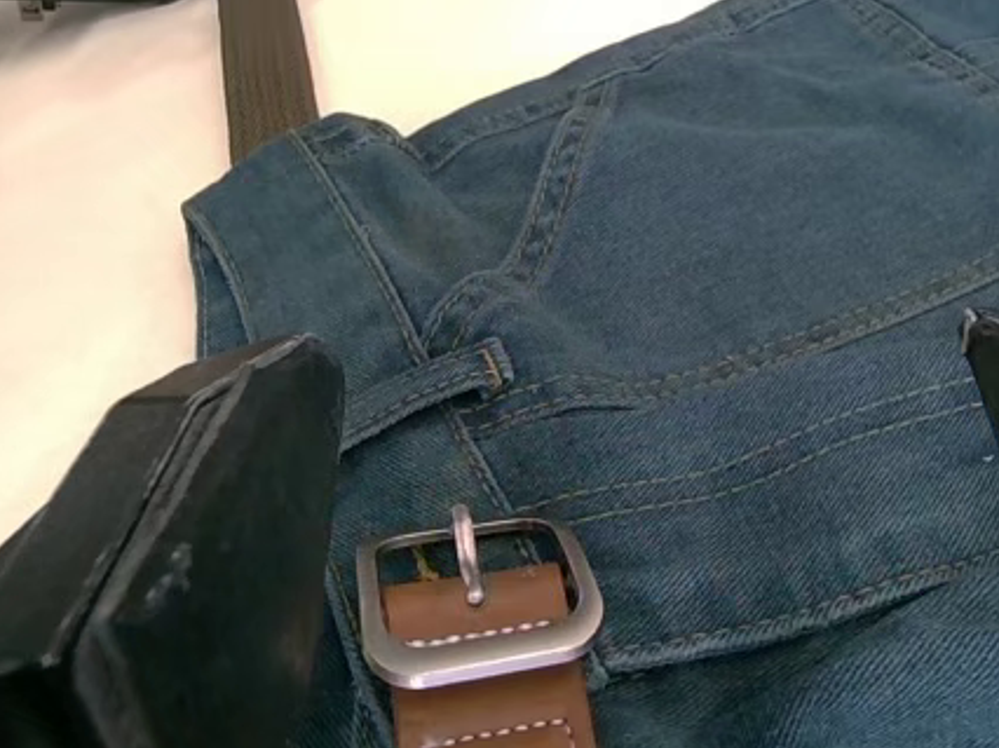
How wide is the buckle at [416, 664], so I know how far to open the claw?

0.037 meters

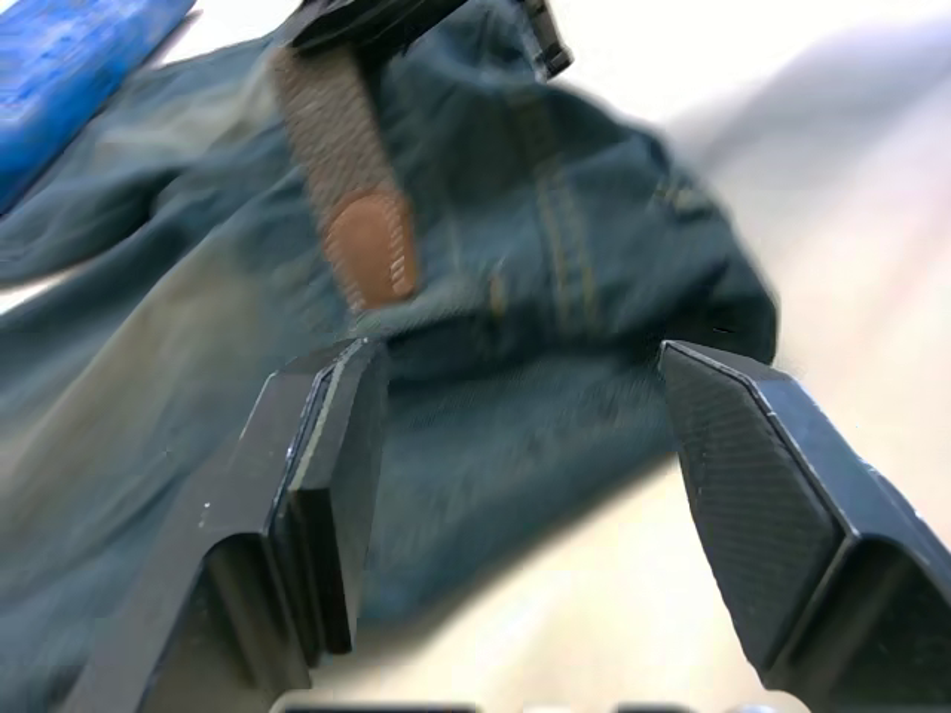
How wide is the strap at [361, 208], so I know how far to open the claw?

0.031 meters

